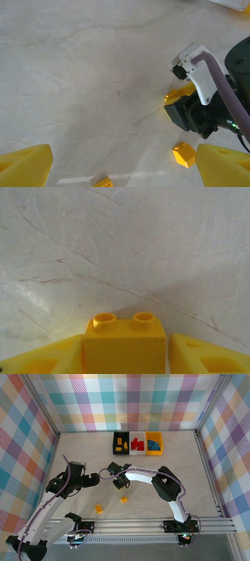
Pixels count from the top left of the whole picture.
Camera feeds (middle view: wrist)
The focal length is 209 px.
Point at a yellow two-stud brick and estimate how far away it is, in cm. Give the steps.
Location: (125, 350)
Edges: (83, 352), (166, 352)
Apparent span = 166 - 83 = 83 px
True span ≈ 3.1 cm
Distance = focal length × true span / apparent span = 209 × 3.1 / 83 = 7.8 cm
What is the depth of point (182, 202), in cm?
8.3
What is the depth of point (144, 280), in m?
0.090
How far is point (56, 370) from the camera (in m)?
0.062
